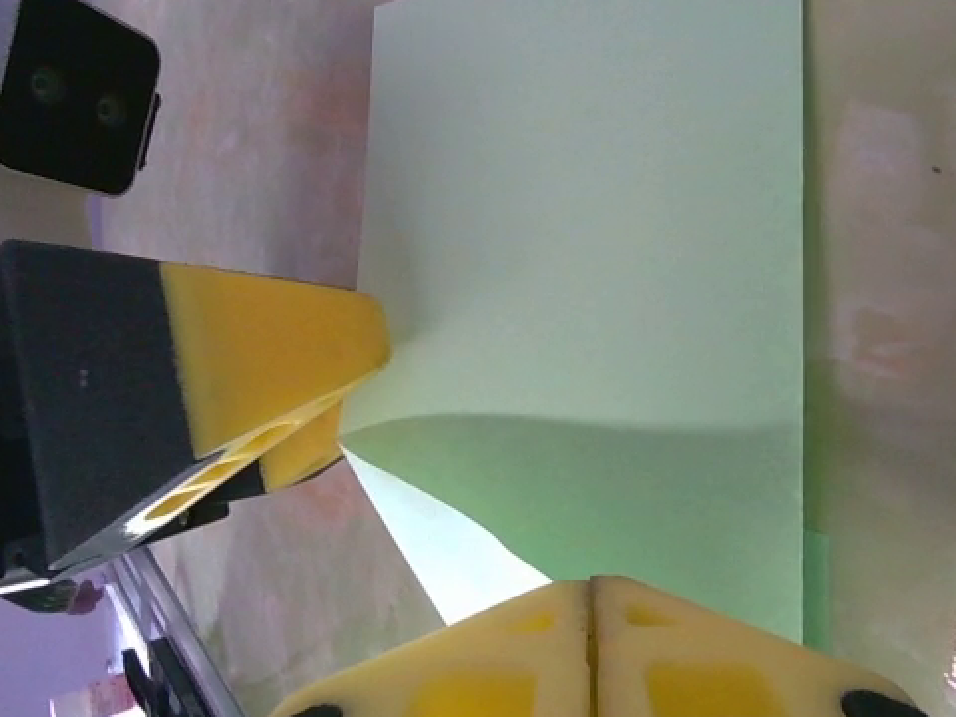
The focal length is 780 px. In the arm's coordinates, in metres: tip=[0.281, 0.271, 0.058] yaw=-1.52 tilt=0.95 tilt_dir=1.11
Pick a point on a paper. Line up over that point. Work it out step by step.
Paper: pixel (580, 228)
Spot straight below the gripper: (808, 533)
Gap right in the picture ≈ -0.049 m
Gap up in the picture ≈ 0.051 m
Picture right, in the arm's axes = (cos(yaw), sin(yaw)) = (cos(-1.52), sin(-1.52)) = (0.051, -0.999)
Picture up, in the arm's axes = (-sin(yaw), cos(yaw)) = (0.999, 0.051)
Move = gap right × picture right + gap up × picture up = -0.049 × (0.051, -0.999) + 0.051 × (0.999, 0.051) = (0.048, 0.052) m
Target = tip + move = (0.281, 0.271) + (0.048, 0.052) = (0.329, 0.323) m
Length of the move = √(0.048² + 0.052²) = 0.071 m
Lined up already (within 0.02 m)? 0.071 ≥ 0.02, so no
